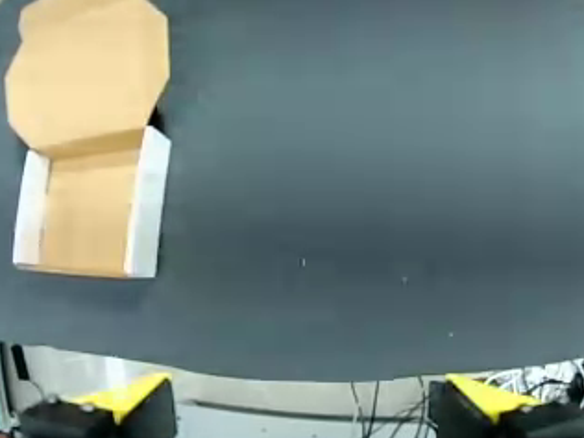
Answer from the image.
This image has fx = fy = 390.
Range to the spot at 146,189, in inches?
14.1 inches
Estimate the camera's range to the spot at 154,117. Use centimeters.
40.1 centimeters
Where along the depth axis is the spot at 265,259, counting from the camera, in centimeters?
34.4 centimeters
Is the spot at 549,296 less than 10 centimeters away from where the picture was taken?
no
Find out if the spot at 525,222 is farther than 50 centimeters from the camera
no
